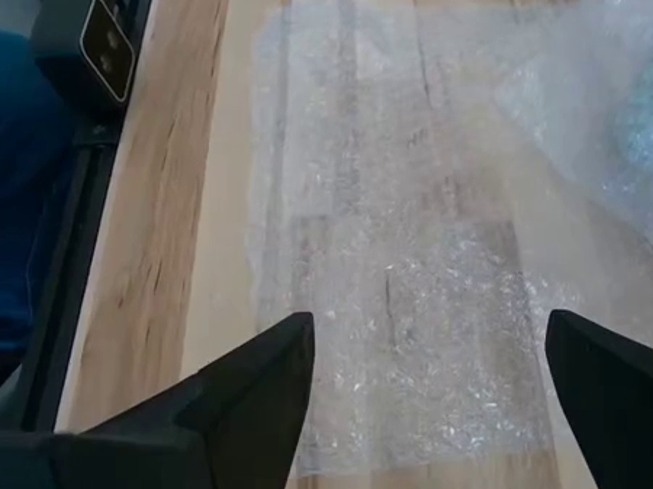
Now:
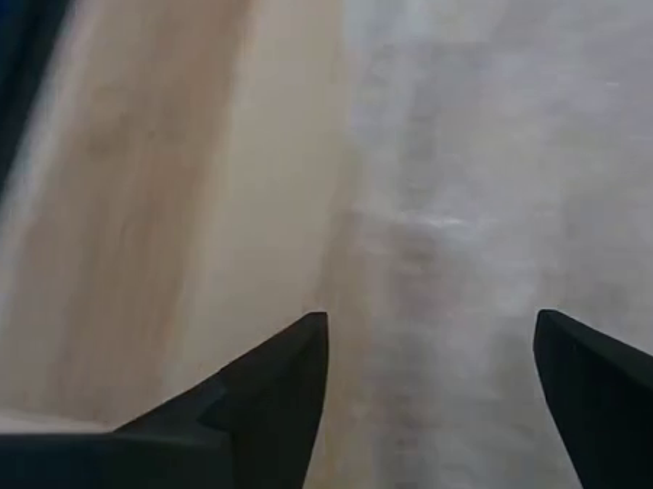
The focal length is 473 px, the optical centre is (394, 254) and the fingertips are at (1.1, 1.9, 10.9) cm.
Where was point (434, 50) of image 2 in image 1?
[302, 221]
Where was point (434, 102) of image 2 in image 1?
[306, 251]
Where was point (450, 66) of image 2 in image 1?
[311, 229]
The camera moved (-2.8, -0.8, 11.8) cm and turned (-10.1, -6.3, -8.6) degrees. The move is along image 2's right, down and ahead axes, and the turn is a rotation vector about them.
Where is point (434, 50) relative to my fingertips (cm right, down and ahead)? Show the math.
In image 1: (302, 221)
Lens distortion: small
With the camera's turn undone = (302, 221) rotated by (10.1, 6.3, 8.6) degrees = (365, 127)
Disparity in y = 127 − 50 = 77 px
Pixels from centre = 127 − 254 = -127 px
Depth = (focal length × move down − pixels from centre × move ahead) / disparity = (473 × (-0.8) − (-127) × 11.8) / 77 = (-378.4 − (-1498.6)) / 77 = 1120.2 / 77 = 14.5 cm
Right of the camera = (x − centre x) × depth / focal length = (434 − 394) × 14.5 / 473 = 1.2 cm
Down from the camera = (y − centre y) × depth / focal length = (50 − 254) × 14.5 / 473 = -6.3 cm
From the fingertips = (right, down, depth) − fingertips = (1.2, -6.3, 14.5) − (1.1, 1.9, 10.9) = (0.1, -8.2, 3.6) cm
If I closed now, would that point be between the fingertips? no
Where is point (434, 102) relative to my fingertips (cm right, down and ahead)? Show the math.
In image 1: (306, 251)
Lens distortion: small
With the camera's turn undone = (306, 251) rotated by (10.1, 6.3, 8.6) degrees = (365, 158)
Disparity in x = 365 − 434 = -69 px
Pixels from centre = 365 − 394 = -29 px
Depth = (focal length × move right − pixels from centre × move ahead) / disparity = (473 × (-2.8) − (-29) × 11.8) / (-69) = (-1324.4 − (-342.2)) / (-69) = -982.2 / (-69) = 14.2 cm
Right of the camera = (x − centre x) × depth / focal length = (434 − 394) × 14.2 / 473 = 1.2 cm
Down from the camera = (y − centre y) × depth / focal length = (102 − 254) × 14.2 / 473 = -4.6 cm
From the fingertips = (right, down, depth) − fingertips = (1.2, -4.6, 14.2) − (1.1, 1.9, 10.9) = (0.1, -6.5, 3.3) cm
If I closed now, would that point be between the fingertips? no
